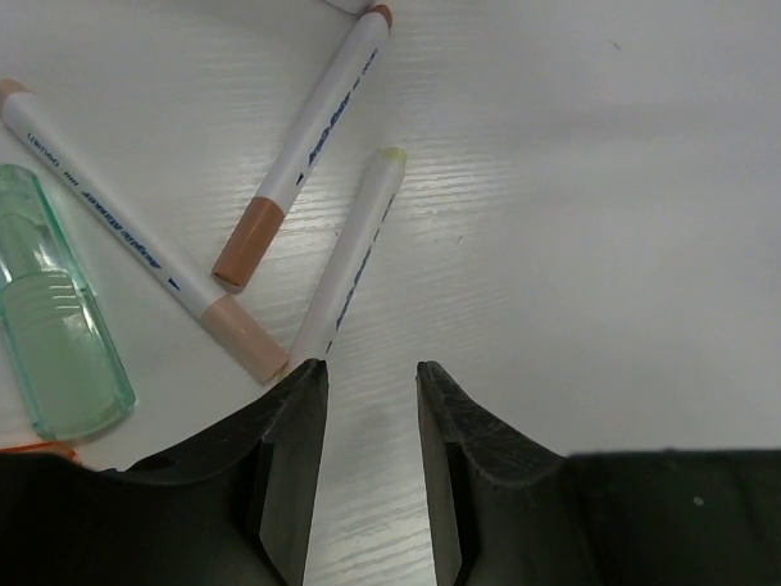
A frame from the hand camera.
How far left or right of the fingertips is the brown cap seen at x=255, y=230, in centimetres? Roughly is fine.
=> 4 centimetres left
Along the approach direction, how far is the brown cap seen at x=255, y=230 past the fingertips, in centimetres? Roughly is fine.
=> approx. 5 centimetres
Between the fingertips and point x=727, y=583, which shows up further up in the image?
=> the fingertips
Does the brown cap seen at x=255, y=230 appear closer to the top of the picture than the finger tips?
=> yes
